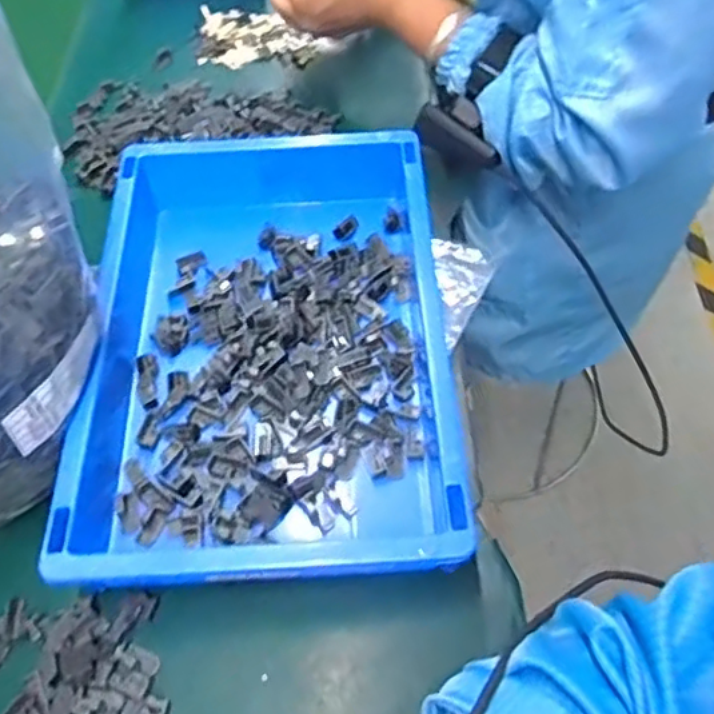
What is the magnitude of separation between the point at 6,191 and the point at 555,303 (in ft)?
1.730

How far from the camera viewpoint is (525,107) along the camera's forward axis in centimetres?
52.8

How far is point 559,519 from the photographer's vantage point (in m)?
1.183

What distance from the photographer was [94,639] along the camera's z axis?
1.307 ft

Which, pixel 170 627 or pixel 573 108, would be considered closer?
pixel 170 627

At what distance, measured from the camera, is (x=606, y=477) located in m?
1.180

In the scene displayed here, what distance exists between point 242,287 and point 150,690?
25.0cm

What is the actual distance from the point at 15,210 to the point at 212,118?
270mm

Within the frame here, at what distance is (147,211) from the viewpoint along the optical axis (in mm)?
544

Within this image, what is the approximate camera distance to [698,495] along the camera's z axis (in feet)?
3.812

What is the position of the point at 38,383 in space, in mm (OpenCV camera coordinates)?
(-156, 13, 366)

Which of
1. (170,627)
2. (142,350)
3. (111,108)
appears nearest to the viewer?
(170,627)

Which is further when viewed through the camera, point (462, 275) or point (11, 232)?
point (462, 275)

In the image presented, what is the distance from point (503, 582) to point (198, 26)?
1.983ft

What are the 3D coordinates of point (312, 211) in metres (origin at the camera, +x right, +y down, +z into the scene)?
(-0.033, -0.109, 0.549)

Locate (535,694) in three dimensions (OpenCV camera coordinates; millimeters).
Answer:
(76, 144, 325)

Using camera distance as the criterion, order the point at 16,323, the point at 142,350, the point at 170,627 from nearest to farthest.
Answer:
the point at 16,323, the point at 170,627, the point at 142,350

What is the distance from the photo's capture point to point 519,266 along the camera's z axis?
72.5 cm

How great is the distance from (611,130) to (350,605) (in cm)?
35.1

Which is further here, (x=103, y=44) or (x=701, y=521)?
(x=701, y=521)

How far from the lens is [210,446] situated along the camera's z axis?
44.5 cm

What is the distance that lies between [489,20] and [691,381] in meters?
0.926

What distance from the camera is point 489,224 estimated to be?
2.346ft
